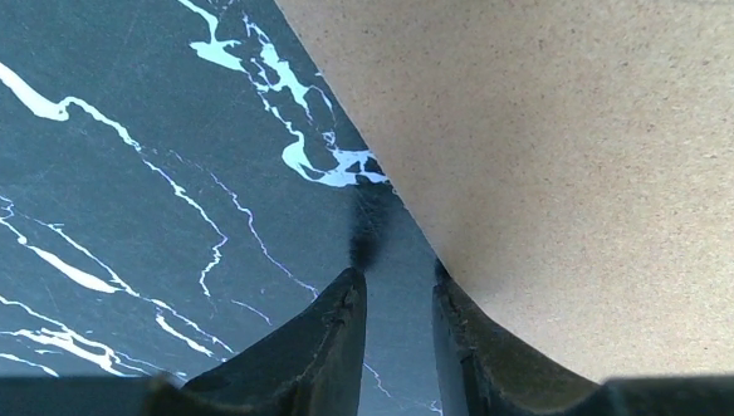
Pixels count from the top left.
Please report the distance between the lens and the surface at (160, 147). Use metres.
0.127 m

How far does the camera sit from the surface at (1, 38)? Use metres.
0.112 m

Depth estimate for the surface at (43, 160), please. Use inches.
5.4 in

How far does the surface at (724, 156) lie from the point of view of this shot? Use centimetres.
9.6 cm

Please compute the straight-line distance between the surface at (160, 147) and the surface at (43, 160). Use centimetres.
3.4 cm

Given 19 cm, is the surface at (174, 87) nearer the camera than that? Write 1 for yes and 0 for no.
1

